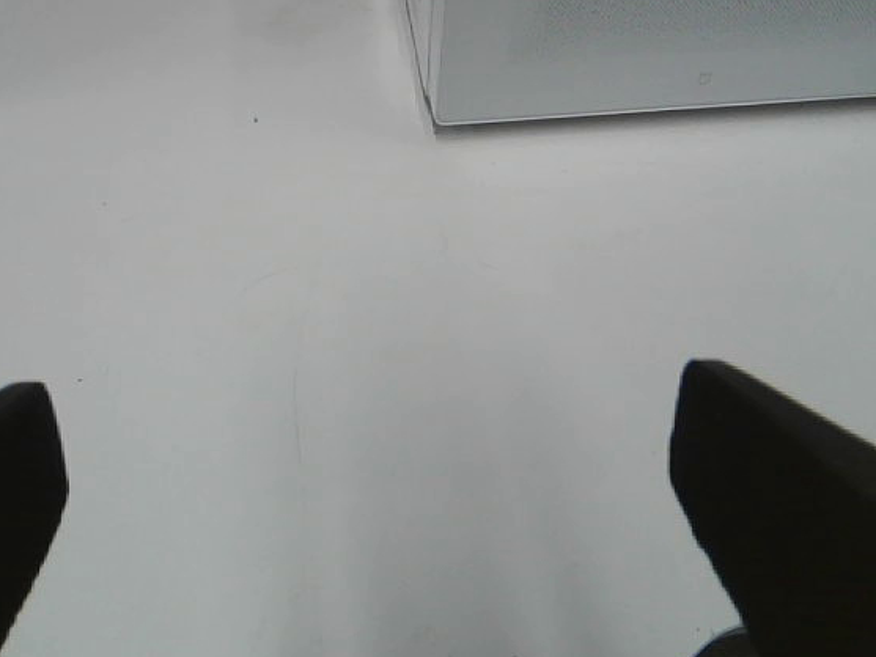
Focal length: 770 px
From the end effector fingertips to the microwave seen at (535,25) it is 412 millimeters.
